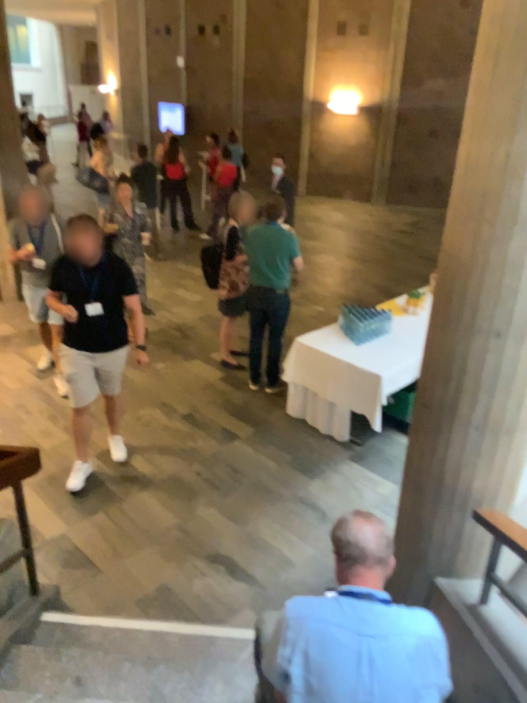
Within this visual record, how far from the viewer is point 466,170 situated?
2.10m

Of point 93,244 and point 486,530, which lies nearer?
point 486,530

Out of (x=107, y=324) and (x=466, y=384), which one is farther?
(x=107, y=324)

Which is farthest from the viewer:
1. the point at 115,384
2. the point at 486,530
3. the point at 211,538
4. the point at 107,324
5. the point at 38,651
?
the point at 115,384

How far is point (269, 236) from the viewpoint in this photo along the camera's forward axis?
15.8ft

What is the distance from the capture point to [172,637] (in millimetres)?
2672

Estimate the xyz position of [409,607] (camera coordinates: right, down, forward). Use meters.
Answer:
(0.65, 1.16, 2.53)

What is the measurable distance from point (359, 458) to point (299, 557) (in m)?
1.16

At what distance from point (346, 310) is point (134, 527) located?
2.46 m

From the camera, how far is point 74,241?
3803mm

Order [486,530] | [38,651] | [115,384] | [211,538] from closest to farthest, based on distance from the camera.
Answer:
[486,530] → [38,651] → [211,538] → [115,384]

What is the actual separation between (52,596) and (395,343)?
3.06 m

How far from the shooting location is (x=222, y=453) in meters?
4.37

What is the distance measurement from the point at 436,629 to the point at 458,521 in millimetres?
924

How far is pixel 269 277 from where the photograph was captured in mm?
4918

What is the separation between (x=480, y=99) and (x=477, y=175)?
0.26m

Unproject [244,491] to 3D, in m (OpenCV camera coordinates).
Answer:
(-0.13, 1.03, 3.99)

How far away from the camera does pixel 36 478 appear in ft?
12.9

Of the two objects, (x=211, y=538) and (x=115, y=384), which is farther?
(x=115, y=384)

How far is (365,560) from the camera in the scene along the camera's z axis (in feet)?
5.64

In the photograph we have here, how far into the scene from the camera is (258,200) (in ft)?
16.1

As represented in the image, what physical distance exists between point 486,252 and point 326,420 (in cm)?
271

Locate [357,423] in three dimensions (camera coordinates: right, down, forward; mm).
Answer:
(774, 648, 4703)
